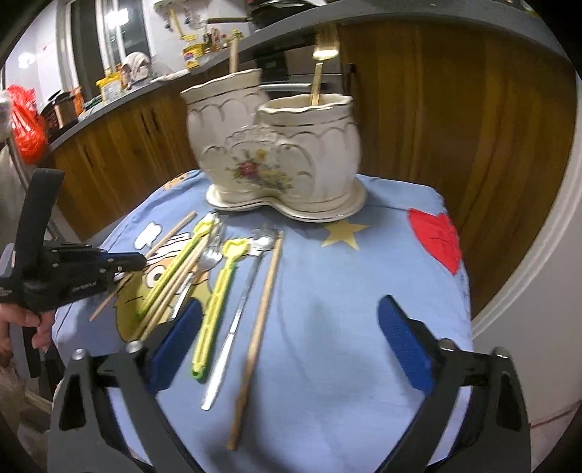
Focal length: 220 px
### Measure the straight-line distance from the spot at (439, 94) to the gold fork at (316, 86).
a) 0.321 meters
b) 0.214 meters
b

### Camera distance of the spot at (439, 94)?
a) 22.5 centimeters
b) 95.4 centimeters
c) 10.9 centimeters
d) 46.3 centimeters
a

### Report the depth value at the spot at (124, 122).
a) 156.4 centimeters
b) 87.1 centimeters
b

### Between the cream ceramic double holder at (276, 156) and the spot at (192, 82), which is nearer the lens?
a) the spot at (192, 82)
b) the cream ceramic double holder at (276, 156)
b

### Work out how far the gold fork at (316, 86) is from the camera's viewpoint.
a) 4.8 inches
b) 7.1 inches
b

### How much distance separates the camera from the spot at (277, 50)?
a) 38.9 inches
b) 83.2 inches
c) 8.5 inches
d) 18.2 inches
d

